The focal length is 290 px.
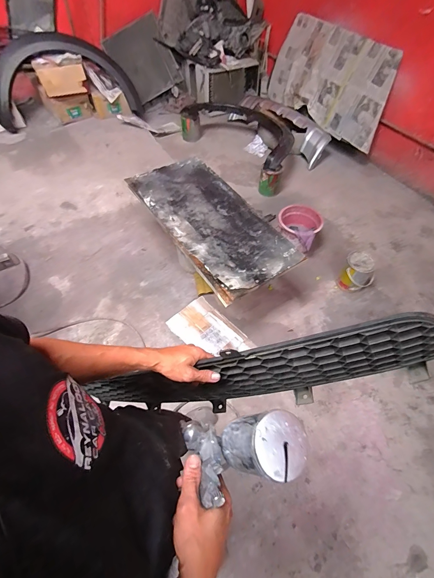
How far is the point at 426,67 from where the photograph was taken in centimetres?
201.8

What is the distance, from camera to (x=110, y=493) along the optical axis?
10.25 inches

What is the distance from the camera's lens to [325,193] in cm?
220.9

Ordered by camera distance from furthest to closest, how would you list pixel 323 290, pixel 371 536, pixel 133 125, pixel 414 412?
pixel 133 125, pixel 323 290, pixel 414 412, pixel 371 536

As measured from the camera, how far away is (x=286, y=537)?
3.315 ft

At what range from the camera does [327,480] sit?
1.138 meters

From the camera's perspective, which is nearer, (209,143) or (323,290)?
(323,290)

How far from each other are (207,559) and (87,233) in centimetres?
197.9

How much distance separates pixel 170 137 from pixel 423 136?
197.0cm

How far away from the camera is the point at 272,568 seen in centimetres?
96.3

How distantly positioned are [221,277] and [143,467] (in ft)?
3.297

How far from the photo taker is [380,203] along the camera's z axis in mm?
2165

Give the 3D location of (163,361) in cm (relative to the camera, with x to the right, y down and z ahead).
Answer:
(-9.3, 12.9, 50.7)

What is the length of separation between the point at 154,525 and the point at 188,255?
1147 mm

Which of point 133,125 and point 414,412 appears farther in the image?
point 133,125

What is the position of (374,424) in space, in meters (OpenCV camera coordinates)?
(0.740, 0.632, 1.262)

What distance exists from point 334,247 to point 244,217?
2.506ft

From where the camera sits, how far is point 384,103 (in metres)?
2.109

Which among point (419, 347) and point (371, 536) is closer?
point (419, 347)

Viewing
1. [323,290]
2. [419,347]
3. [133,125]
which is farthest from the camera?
[133,125]

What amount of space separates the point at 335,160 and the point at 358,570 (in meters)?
2.625

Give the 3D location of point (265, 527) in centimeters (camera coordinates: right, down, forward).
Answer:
(18.5, 91.0, 102.3)

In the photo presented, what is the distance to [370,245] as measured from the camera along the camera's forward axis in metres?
1.953
